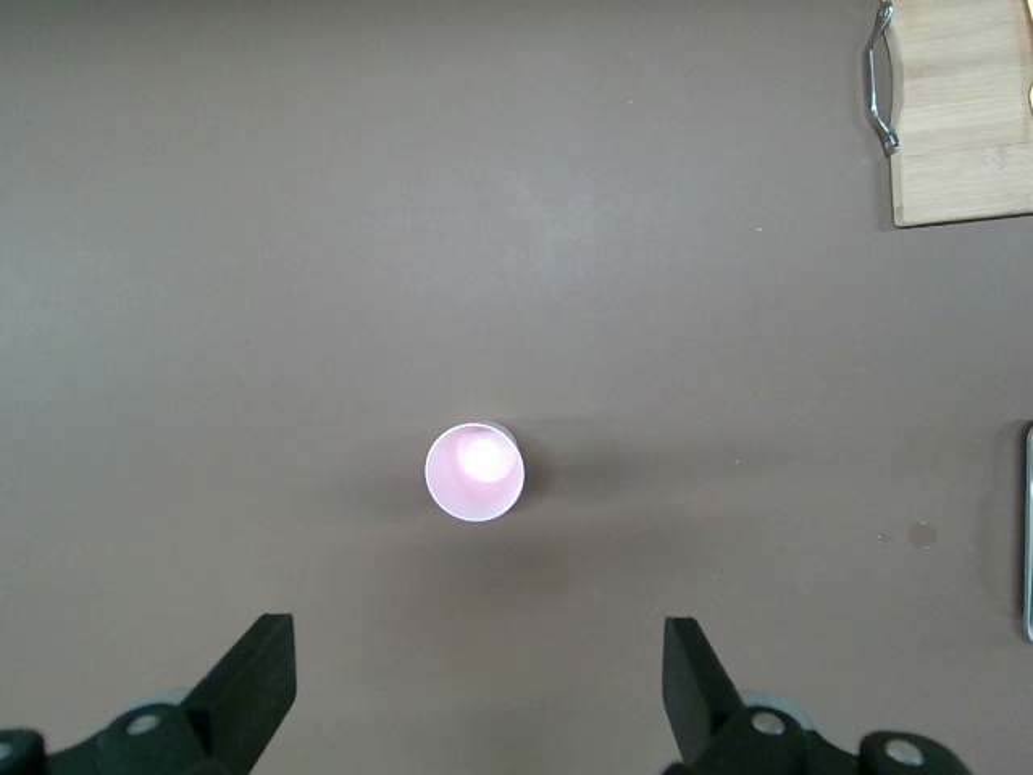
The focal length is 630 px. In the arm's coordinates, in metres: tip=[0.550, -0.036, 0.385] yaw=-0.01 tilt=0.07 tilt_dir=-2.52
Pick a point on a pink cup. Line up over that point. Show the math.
Pink cup: at (475, 464)
Where the gripper would land: (536, 407)
Offset right in the image ≈ -0.055 m
Offset up in the image ≈ -0.050 m
Image right, in the arm's axes = (cos(yaw), sin(yaw)) = (cos(-0.01), sin(-0.01)) = (1.000, -0.010)
Image up, in the arm's axes = (-sin(yaw), cos(yaw)) = (0.010, 1.000)
Move = offset right × image right + offset up × image up = -0.055 × (1.000, -0.010) + (-0.050) × (0.010, 1.000) = (-0.056, -0.049) m
Goal = tip + move = (0.550, -0.036) + (-0.056, -0.049) = (0.494, -0.085) m
Length of the move = √((-0.056)² + (-0.049)²) = 0.074 m
Already lined up (within 0.02 m)? 0.074 ≥ 0.02, so no
